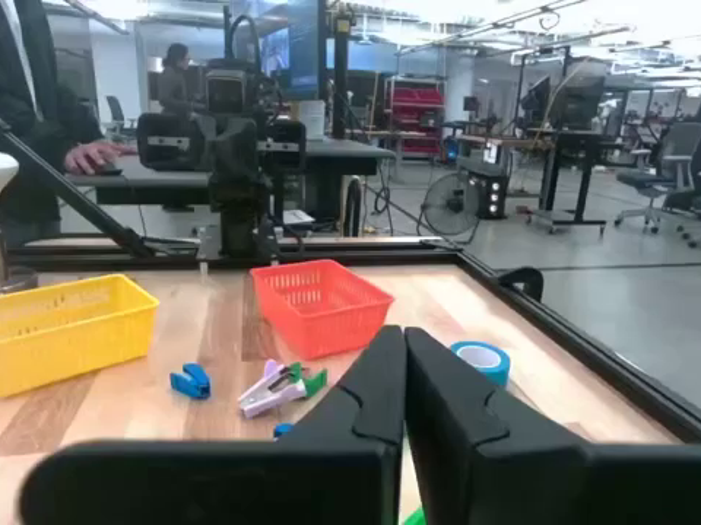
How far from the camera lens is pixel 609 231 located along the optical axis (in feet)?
16.296

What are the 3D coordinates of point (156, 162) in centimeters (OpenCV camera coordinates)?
(-22.3, -11.5, 55.0)

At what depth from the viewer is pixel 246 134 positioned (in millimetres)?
528

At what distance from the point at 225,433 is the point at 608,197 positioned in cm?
650.1

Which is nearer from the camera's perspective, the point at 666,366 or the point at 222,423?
the point at 222,423

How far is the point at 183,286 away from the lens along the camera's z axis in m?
0.663

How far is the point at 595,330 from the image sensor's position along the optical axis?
2655 millimetres

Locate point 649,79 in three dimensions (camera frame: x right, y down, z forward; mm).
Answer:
(3111, -1908, 4851)

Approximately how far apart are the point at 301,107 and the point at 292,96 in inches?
1.66

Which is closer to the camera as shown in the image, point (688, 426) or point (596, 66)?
point (688, 426)

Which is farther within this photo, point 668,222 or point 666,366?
point 668,222

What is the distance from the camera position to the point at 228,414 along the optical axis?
39.6 cm

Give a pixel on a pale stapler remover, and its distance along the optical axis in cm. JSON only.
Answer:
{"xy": [273, 387], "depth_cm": 41.4}

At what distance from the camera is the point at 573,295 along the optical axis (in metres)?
3.168

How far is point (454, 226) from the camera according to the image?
4.389m

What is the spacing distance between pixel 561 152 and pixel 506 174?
0.600m

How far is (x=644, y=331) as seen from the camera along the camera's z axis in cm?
265.9

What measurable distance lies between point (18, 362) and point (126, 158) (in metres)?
0.964
